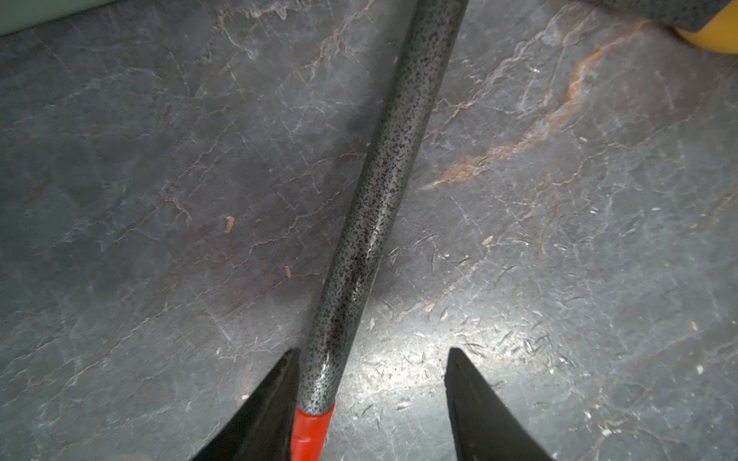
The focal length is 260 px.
<question>Given that the speckled dark shaft won't move, must the red grip go left or right to reach it?</question>
<answer>Right</answer>
<question>Which vertical direction in image space decreases the gripper's distance from the red grip?</question>
<answer>Down</answer>
<question>As seen in the frame, should the red grip be carried up or down to reach the speckled dark shaft?</question>
<answer>Up</answer>
